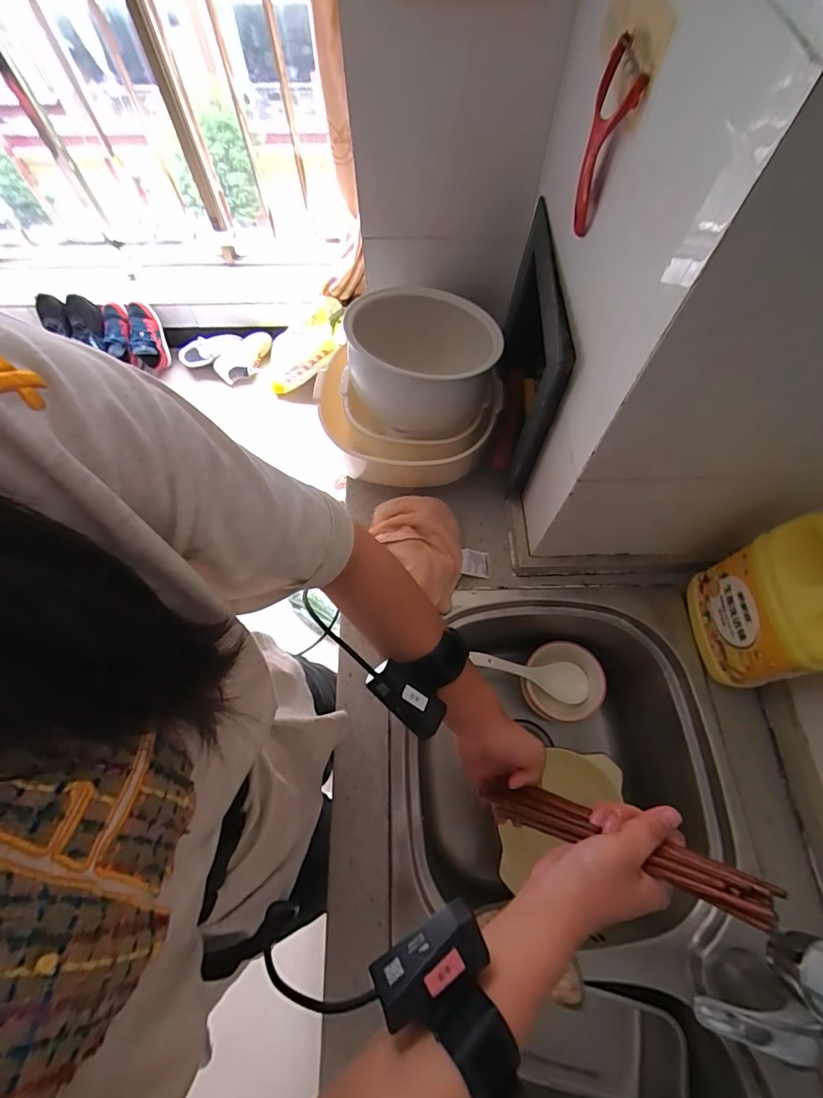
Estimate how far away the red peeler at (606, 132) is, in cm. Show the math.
Edge pixels: (628, 32), (580, 238)
Real span: about 17.1 cm
Span in pixels = sqrt((628 - 580)^2 + (238 - 32)^2) = 212 px
Focal length: about 450 px
Depth = focal length * real span / span in pixels = 450 * 17.1 / 212 = 36.3 cm
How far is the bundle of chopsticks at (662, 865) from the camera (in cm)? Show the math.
Edge pixels: (484, 788), (777, 915)
Real span: about 25.9 cm
Span in pixels = sqrt((777 - 484)^2 + (915 - 788)^2) = 319 px
Depth = focal length * real span / span in pixels = 450 * 25.9 / 319 = 36.5 cm
